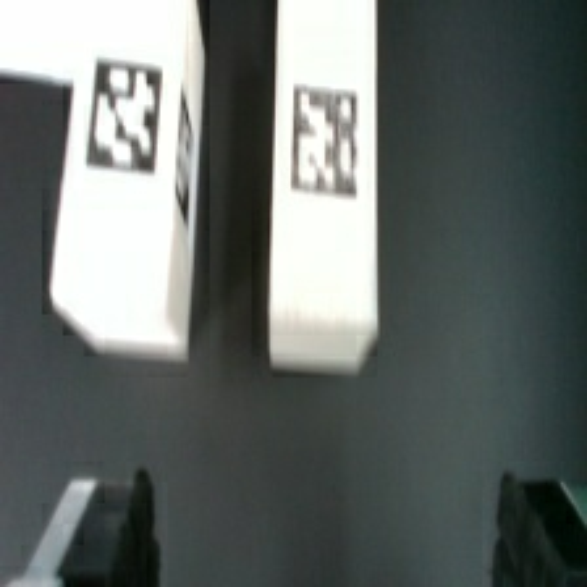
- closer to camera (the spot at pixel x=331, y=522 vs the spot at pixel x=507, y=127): The spot at pixel x=331, y=522
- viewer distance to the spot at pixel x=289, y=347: 12.8 centimeters
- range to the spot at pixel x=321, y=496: 13.6 centimeters
